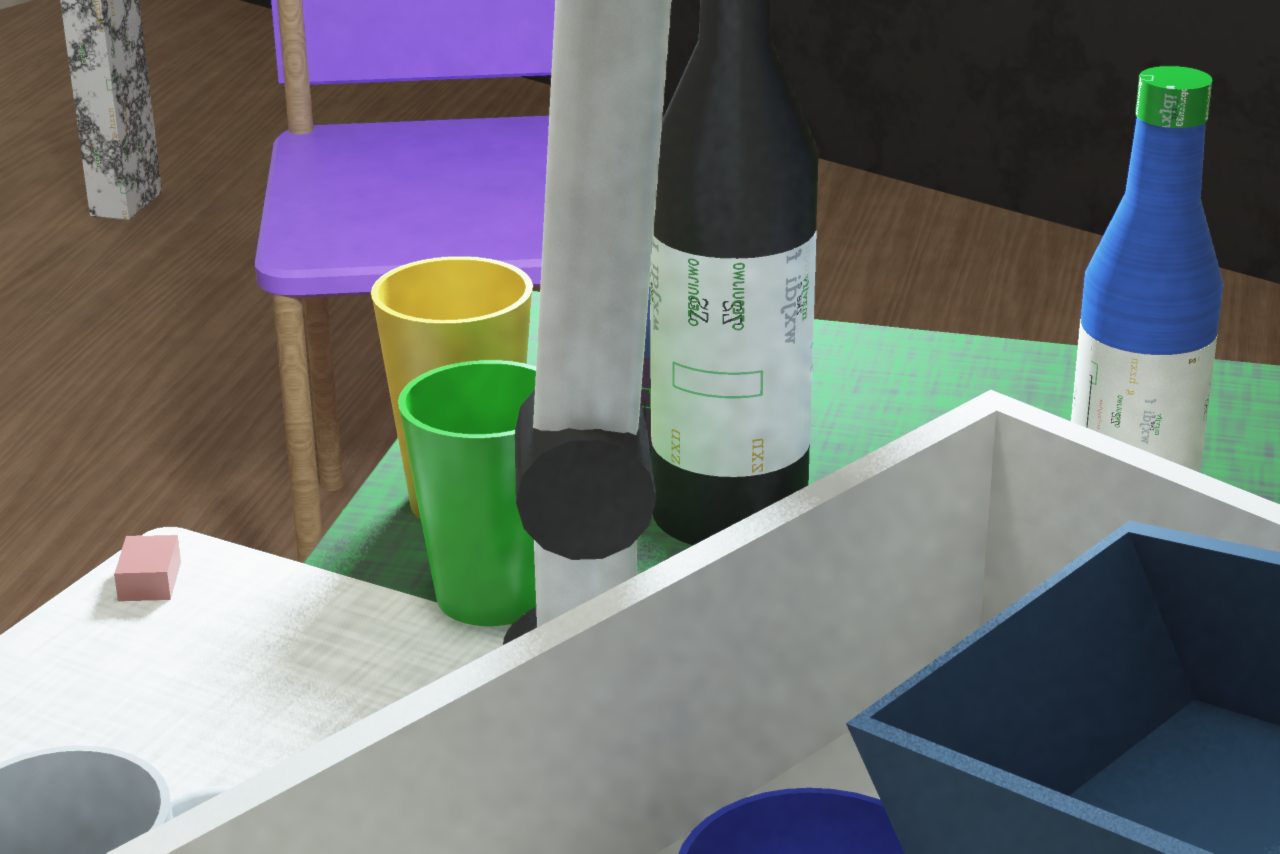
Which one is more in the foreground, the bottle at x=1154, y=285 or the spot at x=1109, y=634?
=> the spot at x=1109, y=634
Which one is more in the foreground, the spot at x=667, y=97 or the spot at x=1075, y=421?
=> the spot at x=1075, y=421
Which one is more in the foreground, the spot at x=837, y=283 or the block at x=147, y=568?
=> the block at x=147, y=568
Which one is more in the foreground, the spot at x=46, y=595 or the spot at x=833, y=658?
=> the spot at x=833, y=658
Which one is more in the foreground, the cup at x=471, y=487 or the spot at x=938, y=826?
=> the spot at x=938, y=826
